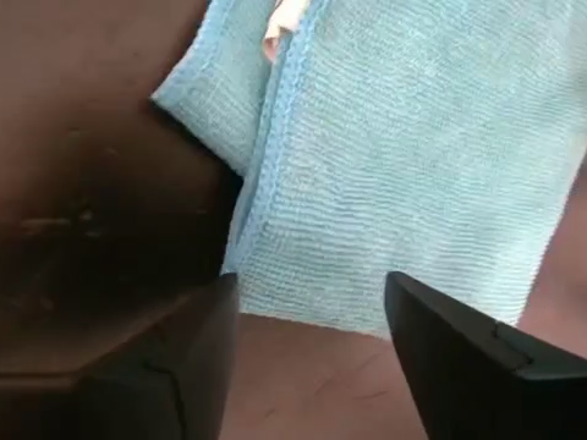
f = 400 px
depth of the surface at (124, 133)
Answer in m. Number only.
0.103
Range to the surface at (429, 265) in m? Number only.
0.149
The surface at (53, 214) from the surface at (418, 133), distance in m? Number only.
0.114
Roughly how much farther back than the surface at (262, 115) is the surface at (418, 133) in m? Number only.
0.028
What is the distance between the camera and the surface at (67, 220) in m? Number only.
0.100
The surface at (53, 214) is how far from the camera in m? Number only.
0.098
